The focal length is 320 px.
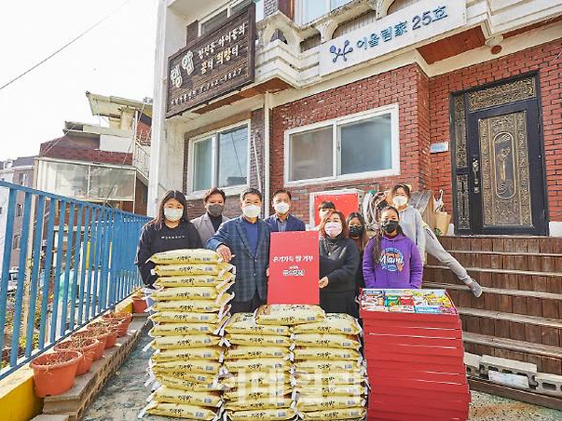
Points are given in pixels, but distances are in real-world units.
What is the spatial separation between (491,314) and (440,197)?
2407mm

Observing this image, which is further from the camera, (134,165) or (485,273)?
(134,165)

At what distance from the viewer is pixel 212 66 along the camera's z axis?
699cm

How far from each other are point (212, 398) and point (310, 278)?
3.64 feet

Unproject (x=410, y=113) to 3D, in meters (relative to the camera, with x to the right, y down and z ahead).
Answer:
(2.08, -1.56, 5.07)

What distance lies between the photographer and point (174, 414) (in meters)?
2.33

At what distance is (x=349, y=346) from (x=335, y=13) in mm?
5919

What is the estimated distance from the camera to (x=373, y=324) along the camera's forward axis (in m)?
2.19

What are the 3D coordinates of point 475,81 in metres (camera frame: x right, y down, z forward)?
(3.14, -2.08, 5.07)

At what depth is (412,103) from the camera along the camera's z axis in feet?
16.6

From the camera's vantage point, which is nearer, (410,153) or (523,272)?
(523,272)

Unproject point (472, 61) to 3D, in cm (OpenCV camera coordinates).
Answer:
(308, -241, 508)

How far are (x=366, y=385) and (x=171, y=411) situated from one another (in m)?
1.44

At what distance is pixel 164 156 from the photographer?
8.69m

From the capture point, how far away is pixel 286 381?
2269 millimetres

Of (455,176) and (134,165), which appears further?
(134,165)

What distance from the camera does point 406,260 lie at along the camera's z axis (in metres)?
2.87

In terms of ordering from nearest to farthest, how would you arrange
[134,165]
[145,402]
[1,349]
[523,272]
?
1. [1,349]
2. [145,402]
3. [523,272]
4. [134,165]

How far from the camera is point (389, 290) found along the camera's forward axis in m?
2.42

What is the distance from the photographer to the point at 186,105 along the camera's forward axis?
7.61 metres

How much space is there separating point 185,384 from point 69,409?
0.81 metres

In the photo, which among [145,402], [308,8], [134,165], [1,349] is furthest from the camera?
[134,165]

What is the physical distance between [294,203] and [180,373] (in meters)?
4.46
